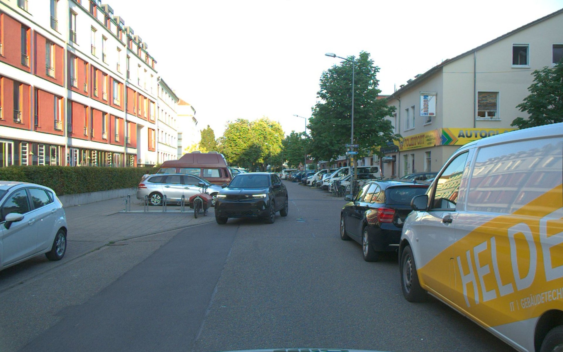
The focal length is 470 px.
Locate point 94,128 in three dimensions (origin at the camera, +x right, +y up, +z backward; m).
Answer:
(-16.95, 3.71, -41.85)

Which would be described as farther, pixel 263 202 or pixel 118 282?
pixel 263 202

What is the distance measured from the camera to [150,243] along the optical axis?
11.2 metres

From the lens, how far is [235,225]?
1421 centimetres

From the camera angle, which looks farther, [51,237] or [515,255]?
[51,237]

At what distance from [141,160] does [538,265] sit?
58999mm

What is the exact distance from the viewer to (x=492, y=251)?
374cm

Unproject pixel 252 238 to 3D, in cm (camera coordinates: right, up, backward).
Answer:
(-82, -150, -1154)

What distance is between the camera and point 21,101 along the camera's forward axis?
29.8m

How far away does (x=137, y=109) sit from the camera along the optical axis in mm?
55066

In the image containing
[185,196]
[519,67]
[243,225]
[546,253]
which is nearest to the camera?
[546,253]

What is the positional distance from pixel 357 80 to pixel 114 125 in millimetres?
26600

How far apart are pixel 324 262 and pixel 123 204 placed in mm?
16502

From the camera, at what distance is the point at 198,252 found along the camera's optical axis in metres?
9.56

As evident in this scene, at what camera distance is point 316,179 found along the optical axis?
53.4 meters

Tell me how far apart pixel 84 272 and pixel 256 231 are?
533cm

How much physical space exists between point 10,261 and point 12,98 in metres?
25.1

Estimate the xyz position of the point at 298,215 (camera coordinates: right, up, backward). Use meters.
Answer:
(0.47, -1.46, -17.23)

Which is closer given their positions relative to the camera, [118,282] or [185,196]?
[118,282]

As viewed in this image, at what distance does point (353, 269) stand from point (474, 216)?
150 inches

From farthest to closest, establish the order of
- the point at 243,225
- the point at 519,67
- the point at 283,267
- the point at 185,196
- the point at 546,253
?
the point at 519,67 > the point at 185,196 > the point at 243,225 > the point at 283,267 > the point at 546,253

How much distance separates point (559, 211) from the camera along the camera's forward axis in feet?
9.94

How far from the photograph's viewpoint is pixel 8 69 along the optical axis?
92.3 feet
